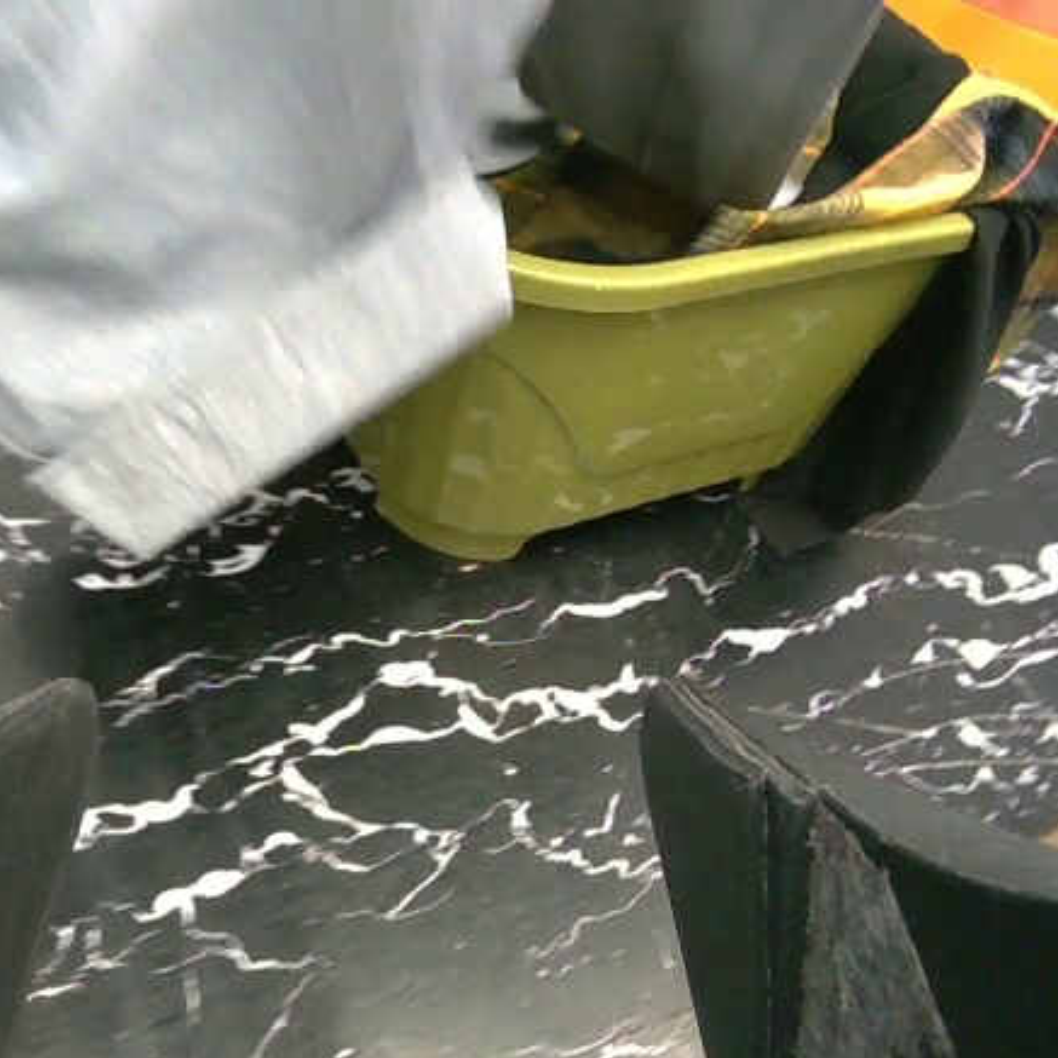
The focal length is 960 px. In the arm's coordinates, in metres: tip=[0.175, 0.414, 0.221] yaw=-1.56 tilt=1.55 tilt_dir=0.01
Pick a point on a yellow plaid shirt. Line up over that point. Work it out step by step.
Yellow plaid shirt: at (964, 158)
Going straight down, the gripper lands at: (302, 1026)
Error right in the picture ≈ 0.199 m
Error up in the picture ≈ 0.230 m
Picture right, in the arm's axes = (cos(yaw), sin(yaw)) = (cos(-1.56), sin(-1.56)) = (0.011, -1.000)
Picture up, in the arm's axes = (-sin(yaw), cos(yaw)) = (1.000, 0.011)
Move = error right * picture right + error up * picture up = 0.199 * (0.011, -1.000) + 0.230 * (1.000, 0.011) = (0.232, -0.196) m
Target = tip + move = (0.175, 0.414) + (0.232, -0.196) = (0.407, 0.218) m
Distance to move = sqrt(0.232^2 + (-0.196)^2) = 0.304 m
Lined up to begin with (within 0.02 m)? 0.304 >= 0.02, so no
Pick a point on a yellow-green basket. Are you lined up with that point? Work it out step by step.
Yellow-green basket: at (688, 391)
Going straight down, the gripper lands at: (302, 1026)
Error right in the picture ≈ 0.124 m
Error up in the picture ≈ 0.192 m
Picture right, in the arm's axes = (cos(yaw), sin(yaw)) = (cos(-1.56), sin(-1.56)) = (0.011, -1.000)
Picture up, in the arm's axes = (-sin(yaw), cos(yaw)) = (1.000, 0.011)
Move = error right * picture right + error up * picture up = 0.124 * (0.011, -1.000) + 0.192 * (1.000, 0.011) = (0.193, -0.122) m
Target = tip + move = (0.175, 0.414) + (0.193, -0.122) = (0.368, 0.292) m
Distance to move = sqrt(0.193^2 + (-0.122)^2) = 0.228 m
Lined up (within 0.02 m)? 0.228 >= 0.02, so no
